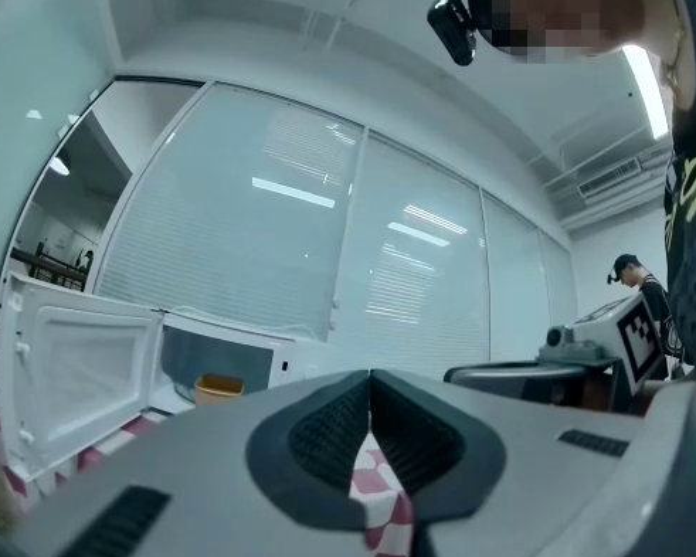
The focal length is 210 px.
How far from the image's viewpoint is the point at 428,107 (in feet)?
5.377

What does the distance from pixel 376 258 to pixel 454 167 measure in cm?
117.4

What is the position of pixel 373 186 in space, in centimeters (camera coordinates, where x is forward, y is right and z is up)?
(118.6, 14.5, 54.6)

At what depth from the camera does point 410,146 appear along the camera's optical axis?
1.370 metres

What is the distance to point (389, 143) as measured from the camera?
1.320 m

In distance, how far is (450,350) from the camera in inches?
43.90

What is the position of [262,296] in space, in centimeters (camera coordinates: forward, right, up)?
(86.8, -35.4, -7.8)

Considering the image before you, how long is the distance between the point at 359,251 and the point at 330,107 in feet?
3.536

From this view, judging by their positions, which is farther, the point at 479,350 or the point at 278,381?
the point at 479,350

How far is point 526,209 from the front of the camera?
6.132 ft

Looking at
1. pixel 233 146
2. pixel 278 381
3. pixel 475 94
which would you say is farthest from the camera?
pixel 475 94

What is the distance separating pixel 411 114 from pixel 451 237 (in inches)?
47.17

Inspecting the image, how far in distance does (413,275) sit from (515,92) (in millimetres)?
2406

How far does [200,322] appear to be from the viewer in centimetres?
45.0

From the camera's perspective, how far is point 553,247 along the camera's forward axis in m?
1.986

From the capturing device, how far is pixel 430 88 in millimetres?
1722

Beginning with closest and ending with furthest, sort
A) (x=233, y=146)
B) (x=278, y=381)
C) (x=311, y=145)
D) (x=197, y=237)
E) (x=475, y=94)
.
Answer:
(x=278, y=381)
(x=197, y=237)
(x=233, y=146)
(x=311, y=145)
(x=475, y=94)

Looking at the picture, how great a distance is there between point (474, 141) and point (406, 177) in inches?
52.58

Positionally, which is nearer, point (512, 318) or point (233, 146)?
point (233, 146)

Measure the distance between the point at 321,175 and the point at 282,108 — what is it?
0.577 metres

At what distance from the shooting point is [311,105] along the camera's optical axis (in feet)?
3.834

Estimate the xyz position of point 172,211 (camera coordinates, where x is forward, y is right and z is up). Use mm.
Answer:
(802, -800, 287)

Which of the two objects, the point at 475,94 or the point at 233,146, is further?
the point at 475,94
